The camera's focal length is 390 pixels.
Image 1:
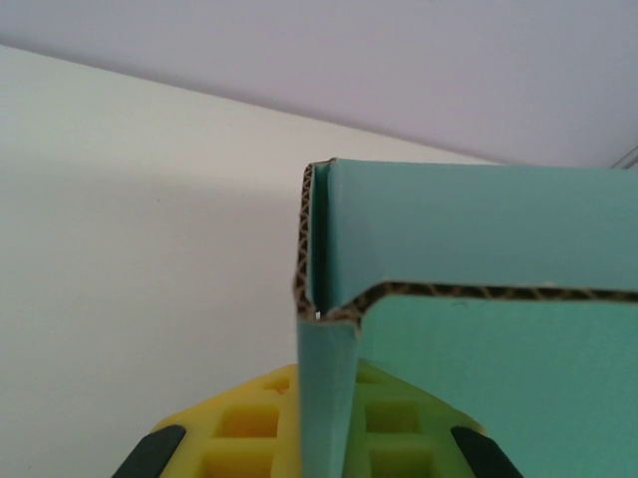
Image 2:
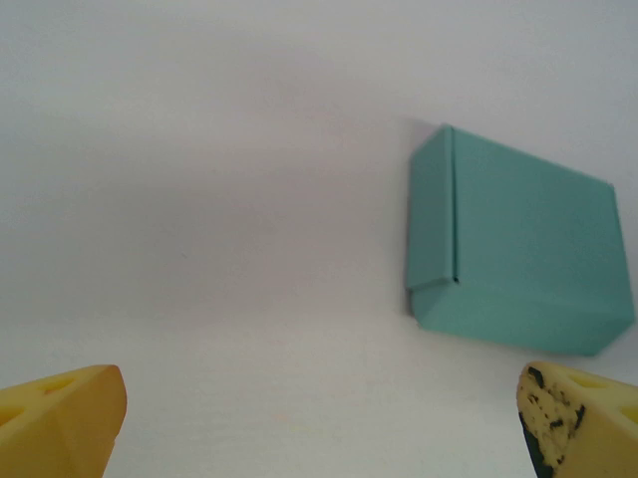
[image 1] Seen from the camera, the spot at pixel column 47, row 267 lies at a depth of 26 cm.
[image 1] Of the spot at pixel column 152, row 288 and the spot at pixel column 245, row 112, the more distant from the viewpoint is the spot at pixel column 245, row 112.
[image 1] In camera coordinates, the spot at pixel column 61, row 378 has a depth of 22 cm.
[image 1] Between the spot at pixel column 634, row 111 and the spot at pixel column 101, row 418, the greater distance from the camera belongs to the spot at pixel column 634, row 111.
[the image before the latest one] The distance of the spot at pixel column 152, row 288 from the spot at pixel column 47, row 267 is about 7 cm.
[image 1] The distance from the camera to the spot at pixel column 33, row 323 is 23 cm.
